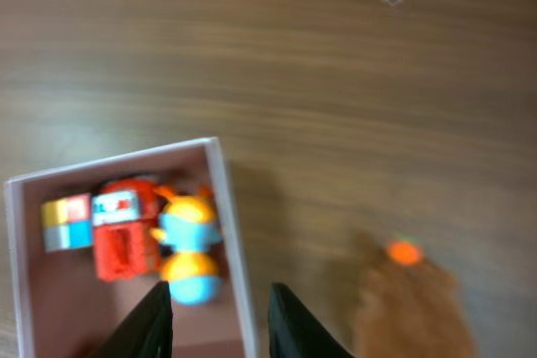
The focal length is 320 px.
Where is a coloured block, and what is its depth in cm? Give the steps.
Location: (54, 208)
Endpoints: (54, 200), (56, 225)
Size in pixels = sqrt((56 - 54)^2 + (225 - 200)^2) = 25 px
Actual size: about 2.4 cm
Depth = focal length * actual size / size in pixels = 320 * 2.4 / 25 = 30.7 cm
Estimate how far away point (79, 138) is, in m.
0.377
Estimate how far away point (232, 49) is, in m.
0.371
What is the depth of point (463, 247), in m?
0.316
